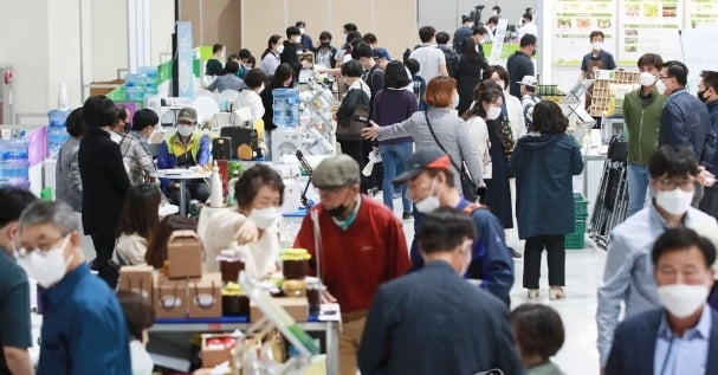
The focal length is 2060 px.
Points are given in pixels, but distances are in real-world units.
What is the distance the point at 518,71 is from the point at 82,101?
5.25 meters

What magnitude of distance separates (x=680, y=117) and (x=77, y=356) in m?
8.54

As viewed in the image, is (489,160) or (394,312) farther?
(489,160)

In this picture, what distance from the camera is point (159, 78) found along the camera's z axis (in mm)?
23212

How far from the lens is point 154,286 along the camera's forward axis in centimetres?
801

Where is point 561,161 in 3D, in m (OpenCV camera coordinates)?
(1.31, -0.17, 13.38)

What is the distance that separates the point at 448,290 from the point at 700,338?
818 mm

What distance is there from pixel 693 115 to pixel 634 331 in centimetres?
850

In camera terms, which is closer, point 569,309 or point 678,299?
point 678,299

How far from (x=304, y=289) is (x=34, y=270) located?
2.08 metres

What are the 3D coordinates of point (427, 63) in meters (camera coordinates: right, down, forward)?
(0.77, -1.40, 23.22)

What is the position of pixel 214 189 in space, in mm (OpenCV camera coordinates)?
(-811, 13, 11577)

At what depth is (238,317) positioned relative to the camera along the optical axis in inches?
318

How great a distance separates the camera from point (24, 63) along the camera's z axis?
71.3 feet

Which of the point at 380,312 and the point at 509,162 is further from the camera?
the point at 509,162

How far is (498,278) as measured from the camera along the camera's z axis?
772 centimetres

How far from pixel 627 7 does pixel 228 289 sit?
2144cm

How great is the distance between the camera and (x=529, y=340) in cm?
713

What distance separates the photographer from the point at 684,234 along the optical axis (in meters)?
5.73

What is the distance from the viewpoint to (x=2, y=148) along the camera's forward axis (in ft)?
44.9

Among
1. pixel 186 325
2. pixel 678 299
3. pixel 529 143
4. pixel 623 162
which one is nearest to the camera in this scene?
pixel 678 299

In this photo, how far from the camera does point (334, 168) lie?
818cm

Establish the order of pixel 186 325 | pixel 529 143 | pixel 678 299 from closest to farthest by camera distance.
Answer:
pixel 678 299 < pixel 186 325 < pixel 529 143
